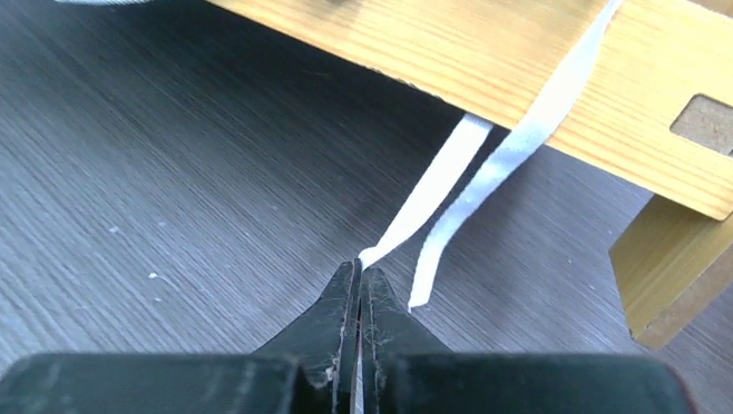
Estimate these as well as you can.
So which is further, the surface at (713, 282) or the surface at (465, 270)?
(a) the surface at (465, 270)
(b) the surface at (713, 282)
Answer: a
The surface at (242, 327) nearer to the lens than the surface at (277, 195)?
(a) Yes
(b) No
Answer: a
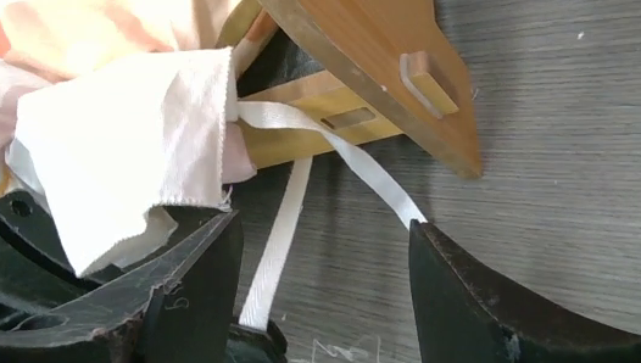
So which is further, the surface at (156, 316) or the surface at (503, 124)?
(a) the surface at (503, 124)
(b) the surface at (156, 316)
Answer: a
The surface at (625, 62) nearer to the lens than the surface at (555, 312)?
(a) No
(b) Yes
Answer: a
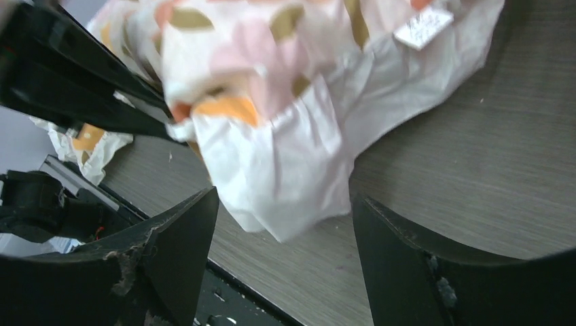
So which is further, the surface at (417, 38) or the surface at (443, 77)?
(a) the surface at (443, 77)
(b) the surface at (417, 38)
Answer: a
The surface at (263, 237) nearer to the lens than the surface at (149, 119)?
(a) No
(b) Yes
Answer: a
